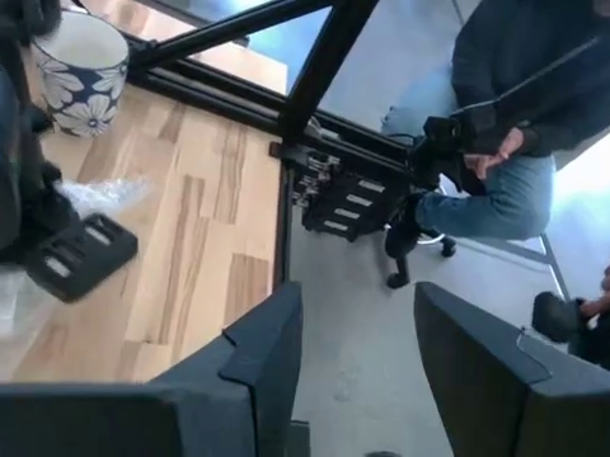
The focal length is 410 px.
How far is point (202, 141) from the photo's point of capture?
547 mm

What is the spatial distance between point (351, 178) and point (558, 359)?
61.2 centimetres

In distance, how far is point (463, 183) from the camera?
121.0cm

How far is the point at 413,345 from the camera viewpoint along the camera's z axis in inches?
58.06

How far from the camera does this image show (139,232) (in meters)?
0.442

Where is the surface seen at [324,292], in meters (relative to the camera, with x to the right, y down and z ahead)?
(0.072, 0.227, 1.456)

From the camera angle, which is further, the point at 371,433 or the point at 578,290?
the point at 578,290

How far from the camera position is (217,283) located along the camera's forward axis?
447mm

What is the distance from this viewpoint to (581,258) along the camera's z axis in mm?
2182

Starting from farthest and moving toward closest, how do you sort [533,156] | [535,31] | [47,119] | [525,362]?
1. [533,156]
2. [535,31]
3. [47,119]
4. [525,362]

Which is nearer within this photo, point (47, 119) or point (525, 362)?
point (525, 362)

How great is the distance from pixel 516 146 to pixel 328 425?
3.095 feet

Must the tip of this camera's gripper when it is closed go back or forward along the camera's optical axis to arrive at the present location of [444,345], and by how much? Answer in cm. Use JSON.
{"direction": "back", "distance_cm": 2.5}

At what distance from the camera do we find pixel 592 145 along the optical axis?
308.5 cm

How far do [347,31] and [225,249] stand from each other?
0.290m

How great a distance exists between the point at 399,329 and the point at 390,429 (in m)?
0.350

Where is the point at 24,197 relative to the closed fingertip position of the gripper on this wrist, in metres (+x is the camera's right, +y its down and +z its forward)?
(-0.176, -0.038, 0.134)

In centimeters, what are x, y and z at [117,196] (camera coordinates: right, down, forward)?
(-20.1, -3.5, 45.1)

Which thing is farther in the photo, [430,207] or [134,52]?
[430,207]

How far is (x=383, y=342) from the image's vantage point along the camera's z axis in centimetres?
143.6

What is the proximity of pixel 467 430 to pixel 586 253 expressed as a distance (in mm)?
2664

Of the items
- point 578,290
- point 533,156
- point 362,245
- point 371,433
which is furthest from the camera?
point 578,290

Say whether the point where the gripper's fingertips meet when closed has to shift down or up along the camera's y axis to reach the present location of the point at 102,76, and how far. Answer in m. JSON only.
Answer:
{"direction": "up", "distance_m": 0.168}

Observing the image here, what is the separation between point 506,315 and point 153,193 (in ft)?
5.568

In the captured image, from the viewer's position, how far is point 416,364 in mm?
1436

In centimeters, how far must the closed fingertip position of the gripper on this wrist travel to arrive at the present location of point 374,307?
143.8

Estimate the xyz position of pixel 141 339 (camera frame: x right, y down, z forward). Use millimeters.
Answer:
(-150, 103, 385)
